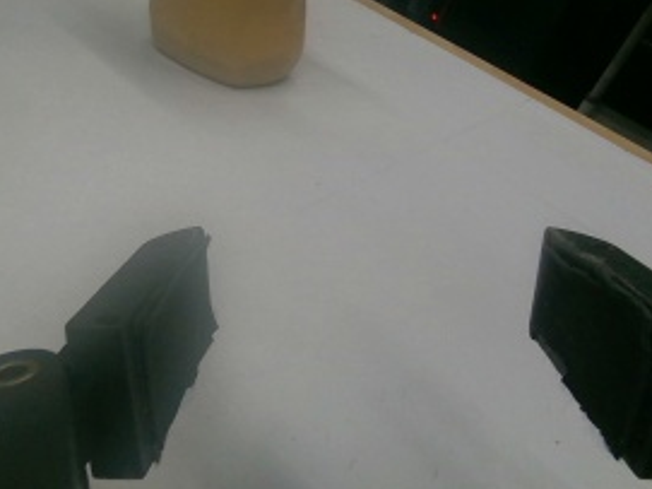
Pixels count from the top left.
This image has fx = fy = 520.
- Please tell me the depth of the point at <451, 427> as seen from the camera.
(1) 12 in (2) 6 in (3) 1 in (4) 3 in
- 2
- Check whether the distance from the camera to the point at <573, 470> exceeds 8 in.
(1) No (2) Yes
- 1
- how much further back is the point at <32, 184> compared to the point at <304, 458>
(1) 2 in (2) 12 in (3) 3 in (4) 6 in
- 1
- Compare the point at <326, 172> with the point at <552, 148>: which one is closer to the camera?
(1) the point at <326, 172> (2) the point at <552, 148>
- 1
